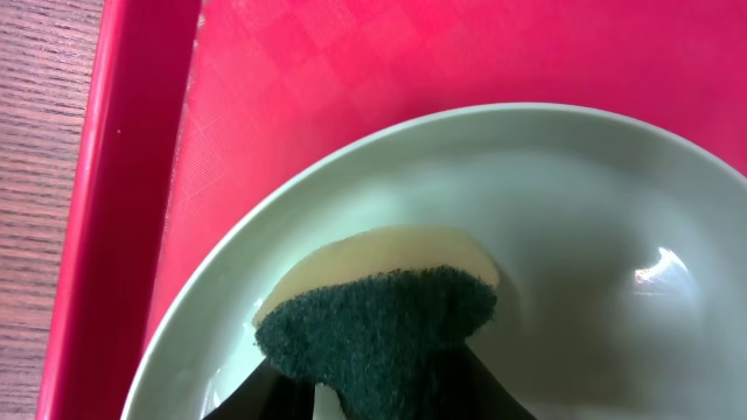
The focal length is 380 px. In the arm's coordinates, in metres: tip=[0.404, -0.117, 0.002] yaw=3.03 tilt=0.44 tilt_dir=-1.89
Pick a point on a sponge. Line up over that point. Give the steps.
Sponge: pixel (371, 310)
Spot straight below the gripper: (370, 345)
Error right in the picture ≈ -0.002 m
Error up in the picture ≈ 0.015 m
Picture right, in the arm's axes = (cos(yaw), sin(yaw)) = (cos(3.03), sin(3.03)) = (-0.994, 0.111)
Picture up, in the arm's axes = (-sin(yaw), cos(yaw)) = (-0.111, -0.994)
Move = error right * picture right + error up * picture up = -0.002 * (-0.994, 0.111) + 0.015 * (-0.111, -0.994) = (0.000, -0.015) m
Goal = tip + move = (0.404, -0.117) + (0.000, -0.015) = (0.404, -0.132) m
Length of the move = sqrt(0.000^2 + (-0.015)^2) = 0.015 m
Already lined up (within 0.02 m)? 0.015 < 0.02, so yes
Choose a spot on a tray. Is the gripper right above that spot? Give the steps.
Tray: pixel (315, 70)
Spot straight below the gripper: (370, 345)
Error right in the picture ≈ -0.015 m
Error up in the picture ≈ 0.071 m
Picture right, in the arm's axes = (cos(yaw), sin(yaw)) = (cos(3.03), sin(3.03)) = (-0.994, 0.111)
Picture up, in the arm's axes = (-sin(yaw), cos(yaw)) = (-0.111, -0.994)
Move = error right * picture right + error up * picture up = -0.015 * (-0.994, 0.111) + 0.071 * (-0.111, -0.994) = (0.007, -0.072) m
Goal = tip + move = (0.404, -0.117) + (0.007, -0.072) = (0.411, -0.189) m
Length of the move = sqrt(0.007^2 + (-0.072)^2) = 0.072 m
Lined up (within 0.02 m)? 0.072 >= 0.02, so no
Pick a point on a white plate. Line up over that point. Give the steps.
White plate: pixel (602, 209)
Spot straight below the gripper: (370, 345)
Error right in the picture ≈ 0.065 m
Error up in the picture ≈ 0.034 m
Picture right, in the arm's axes = (cos(yaw), sin(yaw)) = (cos(3.03), sin(3.03)) = (-0.994, 0.111)
Picture up, in the arm's axes = (-sin(yaw), cos(yaw)) = (-0.111, -0.994)
Move = error right * picture right + error up * picture up = 0.065 * (-0.994, 0.111) + 0.034 * (-0.111, -0.994) = (-0.068, -0.027) m
Goal = tip + move = (0.404, -0.117) + (-0.068, -0.027) = (0.336, -0.144) m
Length of the move = sqrt((-0.068)^2 + (-0.027)^2) = 0.073 m
Already lined up (within 0.02 m)? 0.073 >= 0.02, so no
